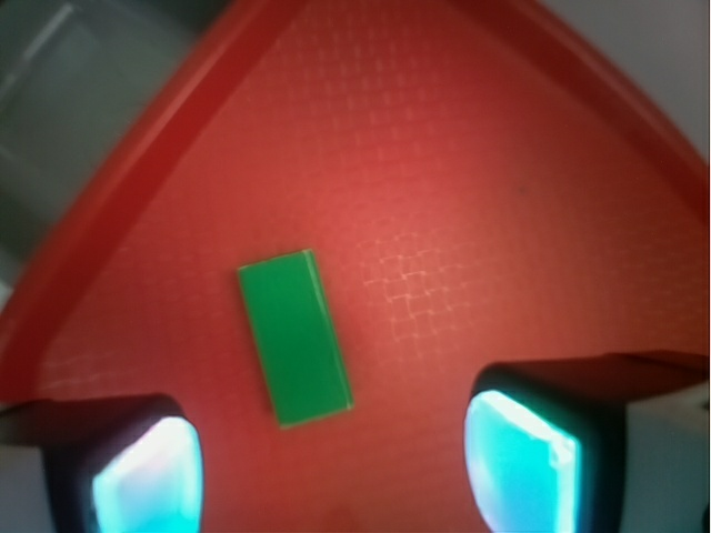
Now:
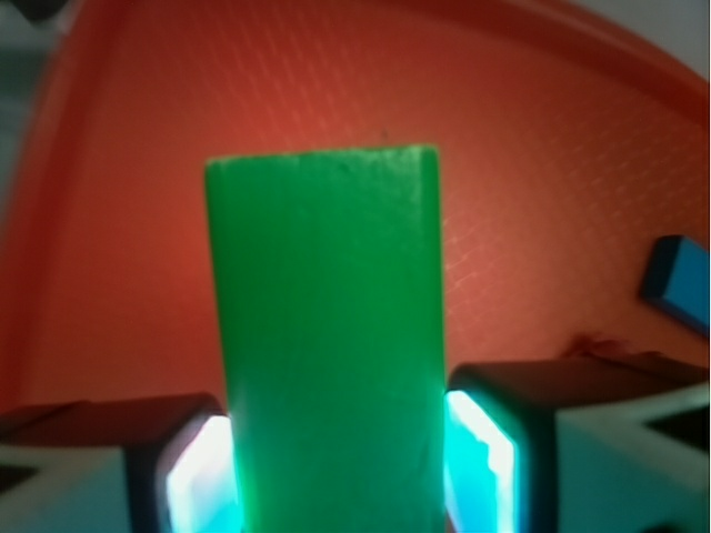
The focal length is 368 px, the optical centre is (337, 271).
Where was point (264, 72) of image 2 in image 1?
[447, 95]
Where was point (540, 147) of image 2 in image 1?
[640, 249]
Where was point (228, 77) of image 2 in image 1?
[414, 84]
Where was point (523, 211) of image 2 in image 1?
[612, 297]
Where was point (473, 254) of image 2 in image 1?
[565, 320]
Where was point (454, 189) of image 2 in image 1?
[568, 259]
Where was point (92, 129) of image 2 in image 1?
[266, 76]
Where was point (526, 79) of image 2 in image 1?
[646, 190]
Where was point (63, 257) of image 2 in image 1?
[190, 188]
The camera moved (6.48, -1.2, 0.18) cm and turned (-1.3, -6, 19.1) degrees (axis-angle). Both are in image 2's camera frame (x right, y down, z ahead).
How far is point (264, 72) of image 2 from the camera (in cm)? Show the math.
Same point in image 1: (447, 95)
Lens distortion: small
With the camera's turn undone = (447, 95) rotated by (1.3, 6, -19.1) degrees = (422, 45)
Shift in x = 422 - 264 = 158 px
Pixels from centre = 422 - 337 = 85 px
Depth = (focal length · move right - pixels from centre · move ahead) / shift = (368 · 6.48 - 85 · 0.18) / 158 = (2384.64 - 15.3) / 158 = 2369.34 / 158 = 15.0 cm
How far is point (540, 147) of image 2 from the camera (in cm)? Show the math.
Same point in image 1: (640, 249)
Lens distortion: too large to triangulate
Depth ≈ 14.7 cm
